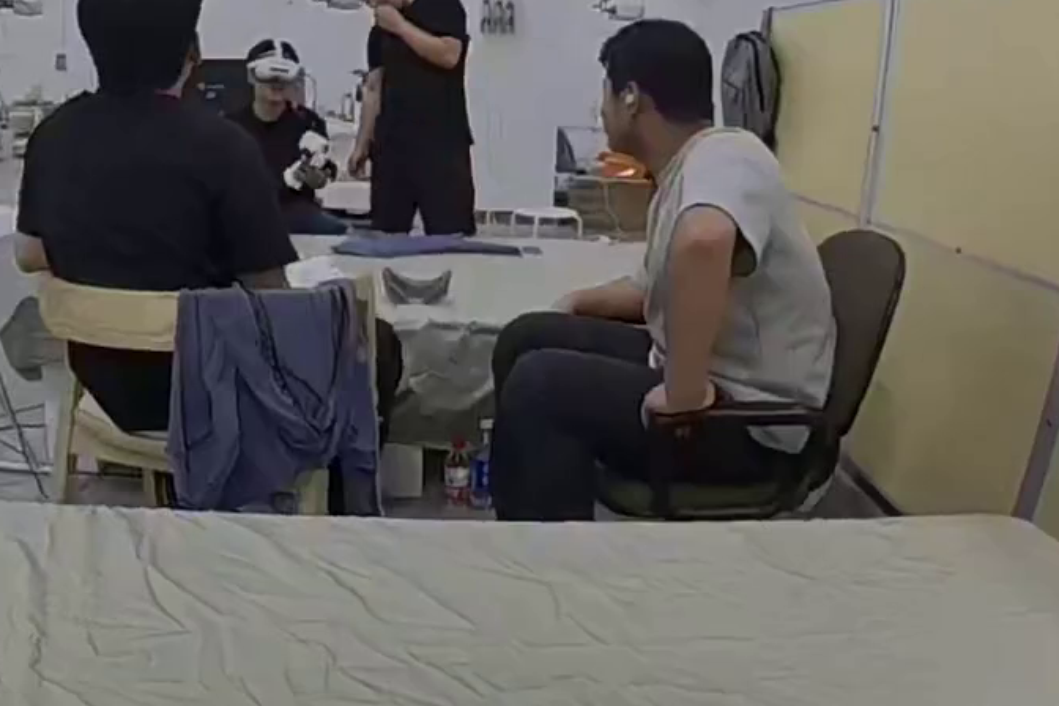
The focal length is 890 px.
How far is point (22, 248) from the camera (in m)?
1.462
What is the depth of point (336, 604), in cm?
91.7
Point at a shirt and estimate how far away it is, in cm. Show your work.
Location: (772, 344)
Endpoints: (739, 131), (739, 397)
Size in pixels = 397 - 131 = 266 px
Actual size ≈ 43.8 cm
Distance from the camera = focal length * actual size / size in pixels = 890 * 43.8 / 266 = 146.5 cm
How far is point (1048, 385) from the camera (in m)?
1.501
